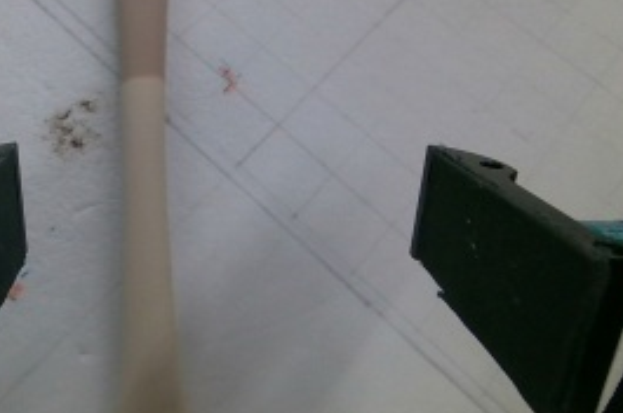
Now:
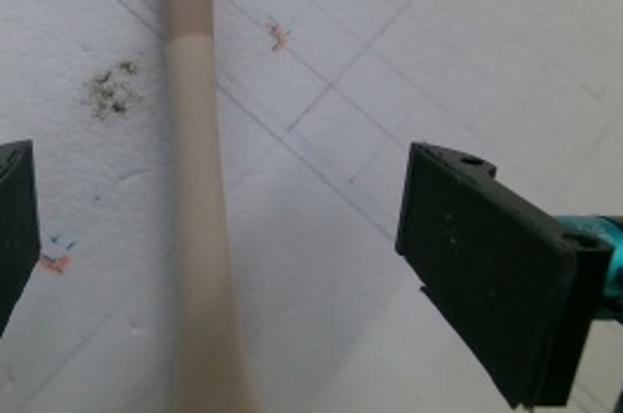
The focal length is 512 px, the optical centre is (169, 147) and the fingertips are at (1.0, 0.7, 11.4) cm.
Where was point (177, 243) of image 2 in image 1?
[124, 273]
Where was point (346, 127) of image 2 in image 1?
[292, 165]
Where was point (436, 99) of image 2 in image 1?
[376, 139]
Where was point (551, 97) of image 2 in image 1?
[483, 139]
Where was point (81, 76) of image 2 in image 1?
[42, 113]
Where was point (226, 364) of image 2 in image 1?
[169, 392]
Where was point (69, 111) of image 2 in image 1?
[30, 146]
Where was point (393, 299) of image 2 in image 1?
[336, 330]
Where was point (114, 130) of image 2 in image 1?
[71, 164]
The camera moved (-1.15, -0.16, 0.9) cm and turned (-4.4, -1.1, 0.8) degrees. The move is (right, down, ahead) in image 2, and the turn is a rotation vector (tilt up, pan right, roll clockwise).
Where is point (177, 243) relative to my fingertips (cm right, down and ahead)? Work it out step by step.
Match in image 1: (124, 273)
Lens distortion: small
Corrected for the turn = (124, 273) rotated by (4.4, 1.1, -0.8) degrees = (136, 232)
Disparity in x = 136 - 177 = -41 px
Pixels from centre = 136 - 169 = -33 px
Depth = (focal length * move right - pixels from centre * move ahead) / disparity = (512 * (-1.15) - (-33) * 0.9) / (-41) = (-588.8 - (-29.7)) / (-41) = -559.1 / (-41) = 13.6 cm
Right of the camera = (x - centre x) * depth / focal length = (177 - 169) * 13.6 / 512 = 0.2 cm
Down from the camera = (y - centre y) * depth / focal length = (243 - 147) * 13.6 / 512 = 2.5 cm
Offset = (right, down, depth) - fingertips = (0.2, 2.5, 13.6) - (1.0, 0.7, 11.4) = (-0.8, 1.8, 2.2) cm
Between the fingers? no
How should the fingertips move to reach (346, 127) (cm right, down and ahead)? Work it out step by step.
Match in image 1: (292, 165)
Lens distortion: small
Corrected for the turn = (292, 165) rotated by (4.4, 1.1, -0.8) degrees = (302, 124)
Disparity in x = 302 - 346 = -44 px
Pixels from centre = 302 - 169 = 133 px
Depth = (focal length * move right - pixels from centre * move ahead) / disparity = (512 * (-1.15) - 133 * 0.9) / (-44) = (-588.8 - 119.7) / (-44) = -708.5 / (-44) = 16.1 cm
Right of the camera = (x - centre x) * depth / focal length = (346 - 169) * 16.1 / 512 = 5.6 cm
Down from the camera = (y - centre y) * depth / focal length = (127 - 147) * 16.1 / 512 = -0.6 cm
Offset = (right, down, depth) - fingertips = (5.6, -0.6, 16.1) - (1.0, 0.7, 11.4) = (4.6, -1.3, 4.7) cm
Between the fingers? no
